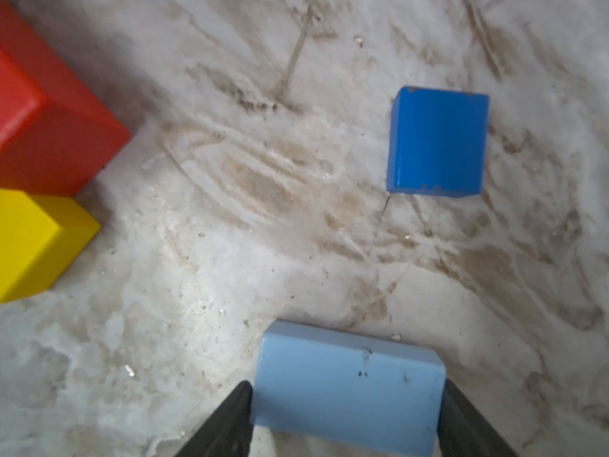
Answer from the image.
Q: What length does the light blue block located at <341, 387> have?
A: The object referred to as the light blue block located at <341, 387> is roughly 60 millimetres long.
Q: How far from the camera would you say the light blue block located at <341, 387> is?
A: The image puts the light blue block located at <341, 387> at a depth of 87 millimetres.
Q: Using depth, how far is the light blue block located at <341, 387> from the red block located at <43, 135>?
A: The direct distance between the light blue block located at <341, 387> and the red block located at <43, 135> works out to 109 millimetres.
